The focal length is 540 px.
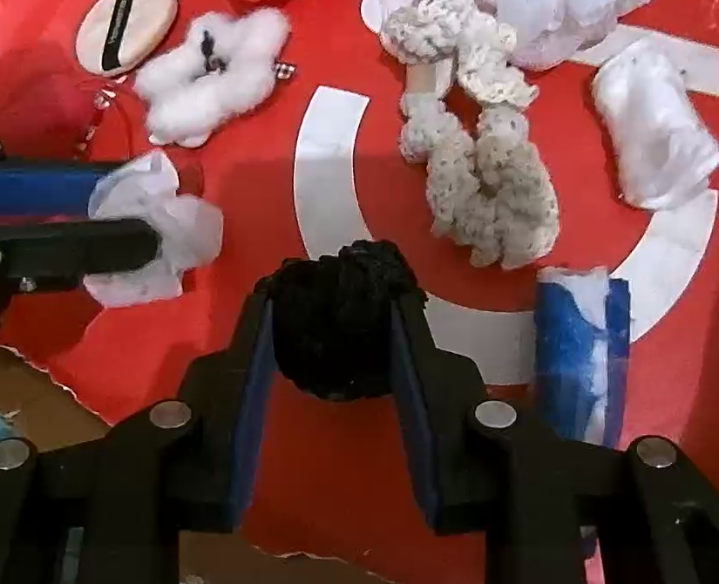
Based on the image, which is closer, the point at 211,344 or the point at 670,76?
the point at 670,76

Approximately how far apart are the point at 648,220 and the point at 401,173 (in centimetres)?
7.8

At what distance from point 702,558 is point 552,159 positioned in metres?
0.123

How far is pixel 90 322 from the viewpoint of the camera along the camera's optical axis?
0.177m

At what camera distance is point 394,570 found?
0.133 m

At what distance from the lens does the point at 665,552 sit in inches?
2.14

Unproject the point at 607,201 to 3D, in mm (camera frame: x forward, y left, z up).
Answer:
(145, -74, 23)

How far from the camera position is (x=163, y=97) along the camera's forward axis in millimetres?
170

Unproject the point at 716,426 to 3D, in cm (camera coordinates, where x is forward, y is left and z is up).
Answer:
(12.0, -9.6, -4.2)

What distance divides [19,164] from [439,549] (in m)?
0.159

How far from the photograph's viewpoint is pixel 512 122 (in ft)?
0.431

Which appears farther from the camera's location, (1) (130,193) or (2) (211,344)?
(2) (211,344)

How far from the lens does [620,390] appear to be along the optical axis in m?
0.122

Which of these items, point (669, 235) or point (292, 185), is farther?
point (292, 185)

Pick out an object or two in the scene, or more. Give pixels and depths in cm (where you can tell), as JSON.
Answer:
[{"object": "white wad", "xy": [658, 133], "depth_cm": 12.7}, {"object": "black yarn ball", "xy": [344, 316], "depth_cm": 11.7}, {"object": "round powder puff", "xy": [124, 29], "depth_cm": 20.0}, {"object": "cream crochet rope", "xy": [471, 142]}, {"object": "fluffy white star", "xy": [213, 77], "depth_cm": 16.5}, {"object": "tissue", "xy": [166, 242], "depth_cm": 14.3}]

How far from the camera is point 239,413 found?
8.4 centimetres

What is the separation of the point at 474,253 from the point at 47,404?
5.42 inches

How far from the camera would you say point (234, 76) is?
0.537 ft
